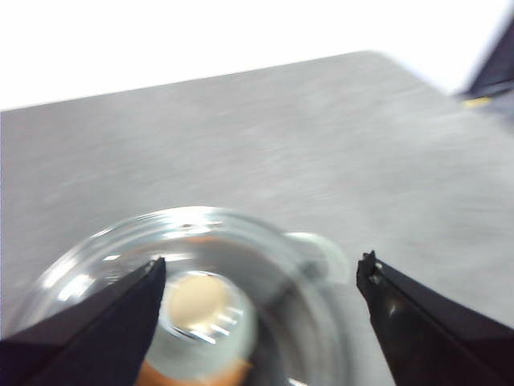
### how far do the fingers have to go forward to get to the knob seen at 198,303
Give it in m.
0.061 m

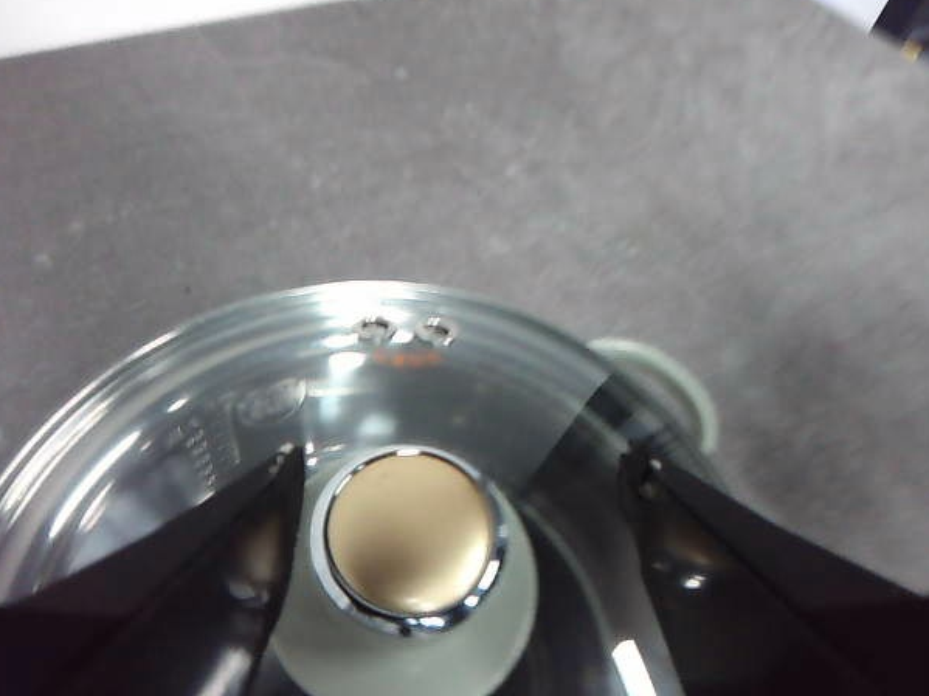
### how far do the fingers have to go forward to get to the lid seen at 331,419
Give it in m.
0.135 m

